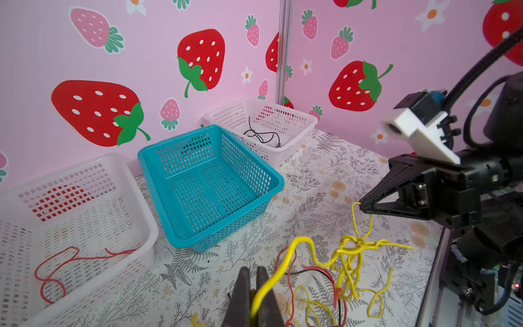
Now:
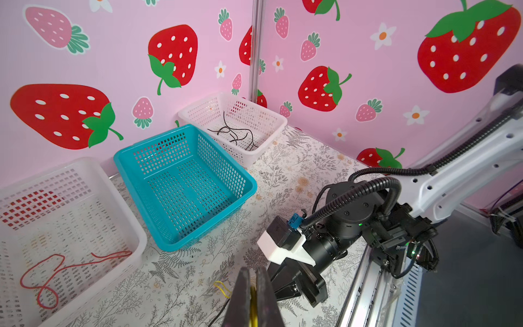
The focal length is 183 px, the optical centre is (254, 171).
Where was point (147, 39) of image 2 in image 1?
[177, 42]
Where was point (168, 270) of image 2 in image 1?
[181, 274]
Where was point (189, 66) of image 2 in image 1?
[216, 70]
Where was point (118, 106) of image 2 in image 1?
[146, 106]
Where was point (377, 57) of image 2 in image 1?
[425, 40]
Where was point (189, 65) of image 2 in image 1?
[216, 69]
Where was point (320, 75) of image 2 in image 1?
[354, 71]
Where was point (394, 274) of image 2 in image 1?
[481, 308]
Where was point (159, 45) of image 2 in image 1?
[188, 48]
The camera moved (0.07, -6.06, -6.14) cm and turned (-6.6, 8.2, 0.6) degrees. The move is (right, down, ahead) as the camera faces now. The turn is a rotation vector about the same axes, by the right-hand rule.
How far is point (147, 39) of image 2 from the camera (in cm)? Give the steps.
Match in image 1: (177, 42)
Lens distortion: small, but non-square pixels can throw off triangulation
Depth ≈ 51.9 cm
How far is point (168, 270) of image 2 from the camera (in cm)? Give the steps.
Match in image 1: (181, 274)
Lens distortion: small, but non-square pixels can throw off triangulation
Depth ≈ 43.4 cm
